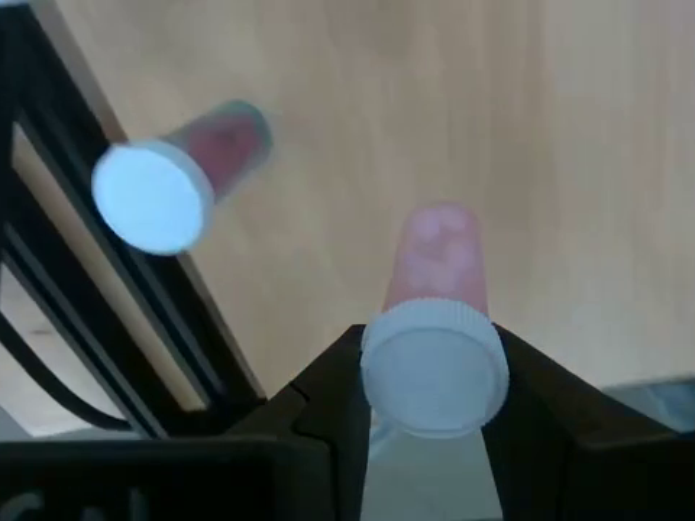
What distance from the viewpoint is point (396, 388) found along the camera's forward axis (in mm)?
80

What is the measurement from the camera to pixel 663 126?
142mm

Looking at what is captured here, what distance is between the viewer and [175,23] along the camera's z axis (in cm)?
14.9

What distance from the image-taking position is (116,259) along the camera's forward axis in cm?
22.9

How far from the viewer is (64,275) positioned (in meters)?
0.246

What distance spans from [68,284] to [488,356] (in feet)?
0.784

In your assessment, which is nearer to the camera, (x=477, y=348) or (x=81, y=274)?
(x=477, y=348)

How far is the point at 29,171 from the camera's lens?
0.745ft

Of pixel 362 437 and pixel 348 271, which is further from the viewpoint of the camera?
pixel 348 271

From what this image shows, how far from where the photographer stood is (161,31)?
151 mm

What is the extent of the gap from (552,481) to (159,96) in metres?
0.159

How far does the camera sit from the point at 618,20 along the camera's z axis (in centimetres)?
13.0

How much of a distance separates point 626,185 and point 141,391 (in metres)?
0.266

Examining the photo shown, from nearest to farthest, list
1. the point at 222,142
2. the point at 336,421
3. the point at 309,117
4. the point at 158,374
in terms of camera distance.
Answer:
1. the point at 336,421
2. the point at 222,142
3. the point at 309,117
4. the point at 158,374

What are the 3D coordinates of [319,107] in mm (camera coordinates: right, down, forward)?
(-9, -50, 156)

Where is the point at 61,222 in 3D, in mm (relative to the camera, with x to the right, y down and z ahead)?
(-142, -19, 240)

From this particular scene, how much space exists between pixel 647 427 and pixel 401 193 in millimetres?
119
